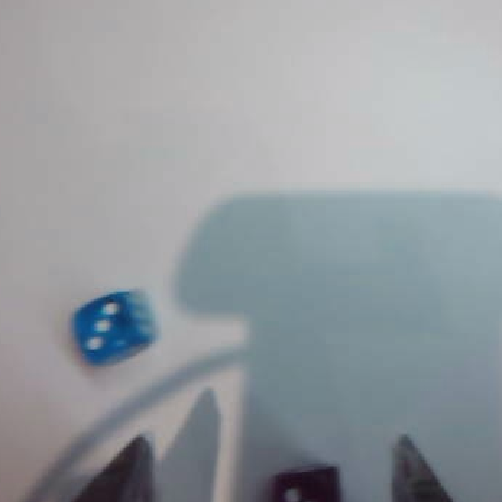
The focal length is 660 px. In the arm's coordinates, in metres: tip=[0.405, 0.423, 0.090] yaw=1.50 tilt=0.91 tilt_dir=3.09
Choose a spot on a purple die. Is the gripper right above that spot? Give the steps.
Purple die: pixel (307, 501)
Spot straight below the gripper: (298, 434)
Offset right in the picture ≈ 0.003 m
Offset up in the picture ≈ -0.011 m
Picture right, in the arm's axes = (cos(yaw), sin(yaw)) = (cos(1.50), sin(1.50)) = (0.071, 0.997)
Picture up, in the arm's axes = (-sin(yaw), cos(yaw)) = (-0.997, 0.071)
Move = offset right × picture right + offset up × picture up = 0.003 × (0.071, 0.997) + (-0.011) × (-0.997, 0.071) = (0.011, 0.002) m
New position = tip + move = (0.405, 0.423) + (0.011, 0.002) = (0.416, 0.425) m
Length of the move = √(0.011² + 0.002²) = 0.011 m
Lined up (within 0.02 m)? 0.011 < 0.02, so yes
